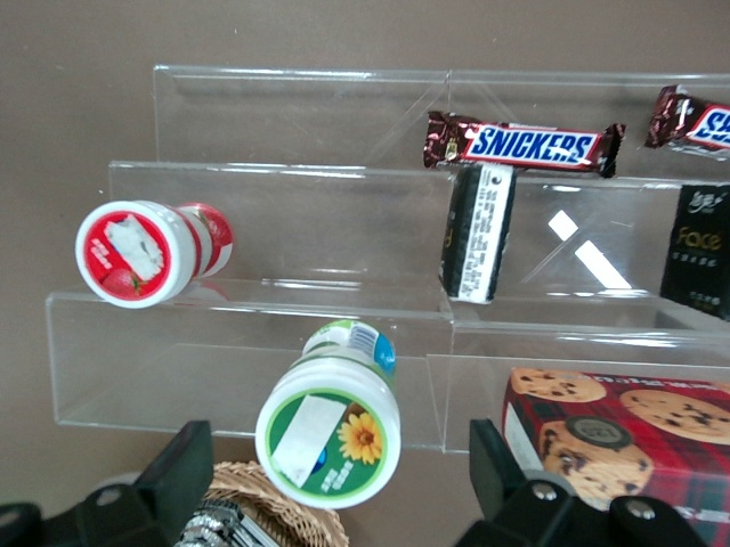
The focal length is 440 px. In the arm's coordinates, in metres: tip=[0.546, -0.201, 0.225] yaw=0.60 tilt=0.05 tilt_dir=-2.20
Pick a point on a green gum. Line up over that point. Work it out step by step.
Green gum: pixel (329, 443)
Spot straight below the gripper: (343, 420)
Offset right in the image ~ -0.005 m
Offset up in the image ~ -0.010 m
Image right, in the arm's axes = (cos(yaw), sin(yaw)) = (cos(0.60), sin(0.60)) = (0.825, 0.565)
Image up, in the arm's axes = (-sin(yaw), cos(yaw)) = (-0.565, 0.825)
Move = offset right * image right + offset up * image up = -0.005 * (0.825, 0.565) + (-0.010) * (-0.565, 0.825) = (0.002, -0.011) m
Goal = tip + move = (0.546, -0.201) + (0.002, -0.011) = (0.548, -0.212) m
Distance to move = sqrt(0.002**2 + (-0.011)**2) = 0.011 m
Already lined up (within 0.02 m)? 0.011 < 0.02, so yes
